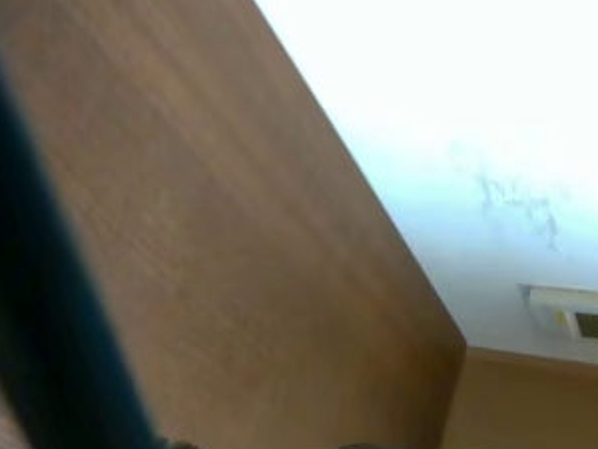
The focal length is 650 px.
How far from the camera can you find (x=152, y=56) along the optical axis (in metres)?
0.47

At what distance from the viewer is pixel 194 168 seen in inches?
20.21

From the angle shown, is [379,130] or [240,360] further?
[379,130]

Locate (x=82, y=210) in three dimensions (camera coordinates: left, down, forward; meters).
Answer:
(0.143, -0.009, 0.427)

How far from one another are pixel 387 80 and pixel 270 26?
115mm

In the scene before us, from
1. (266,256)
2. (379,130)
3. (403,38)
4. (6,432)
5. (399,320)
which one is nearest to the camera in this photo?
(6,432)

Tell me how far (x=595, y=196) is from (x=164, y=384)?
0.45 m

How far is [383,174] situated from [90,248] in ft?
1.26

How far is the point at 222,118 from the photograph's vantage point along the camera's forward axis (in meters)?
0.54

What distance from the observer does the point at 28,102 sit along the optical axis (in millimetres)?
393

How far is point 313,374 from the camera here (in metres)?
0.67

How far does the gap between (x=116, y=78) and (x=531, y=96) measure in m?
0.34

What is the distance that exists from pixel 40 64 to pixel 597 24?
0.38m

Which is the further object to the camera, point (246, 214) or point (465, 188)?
point (465, 188)

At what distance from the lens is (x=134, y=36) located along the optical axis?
0.46m

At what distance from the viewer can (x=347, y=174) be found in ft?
2.33

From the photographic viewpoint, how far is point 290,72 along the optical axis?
24.18 inches

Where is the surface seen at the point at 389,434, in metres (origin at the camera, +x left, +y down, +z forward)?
(-0.119, 0.275, 0.832)

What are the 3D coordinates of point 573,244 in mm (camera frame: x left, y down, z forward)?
(-304, 23, 722)

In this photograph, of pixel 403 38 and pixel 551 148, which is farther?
pixel 551 148

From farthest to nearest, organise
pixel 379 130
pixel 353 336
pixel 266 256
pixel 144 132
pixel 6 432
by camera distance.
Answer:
pixel 353 336, pixel 379 130, pixel 266 256, pixel 144 132, pixel 6 432

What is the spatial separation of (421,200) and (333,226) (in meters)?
0.12

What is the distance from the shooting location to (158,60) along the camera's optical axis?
1.569 ft
